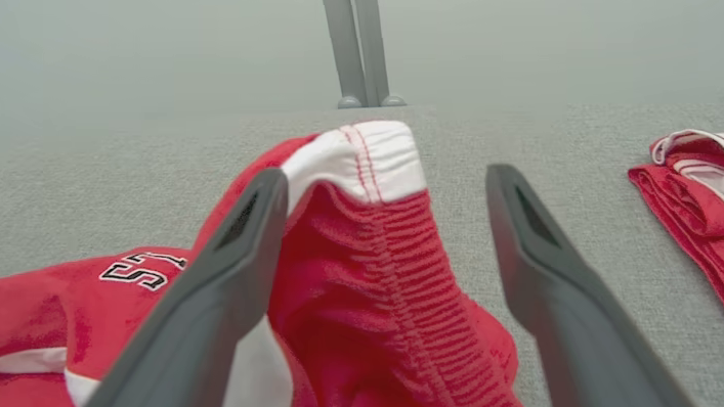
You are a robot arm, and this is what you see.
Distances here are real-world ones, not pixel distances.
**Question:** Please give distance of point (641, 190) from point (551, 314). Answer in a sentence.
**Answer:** Between point (641, 190) and point (551, 314), the distance is 25.0 cm.

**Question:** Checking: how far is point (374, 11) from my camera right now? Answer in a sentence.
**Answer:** Point (374, 11) appears at a camera distance of 66.9 cm.

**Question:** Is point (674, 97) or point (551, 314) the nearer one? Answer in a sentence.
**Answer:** Comparing point (674, 97) and point (551, 314), the smaller distance from the camera belongs to point (551, 314).

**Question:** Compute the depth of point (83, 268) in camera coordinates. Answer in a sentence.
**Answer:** The photo places point (83, 268) at a depth of 22.4 cm.

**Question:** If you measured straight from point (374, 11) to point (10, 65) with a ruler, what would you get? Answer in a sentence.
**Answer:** Measured point to point, point (374, 11) and point (10, 65) are 64.0 cm apart.

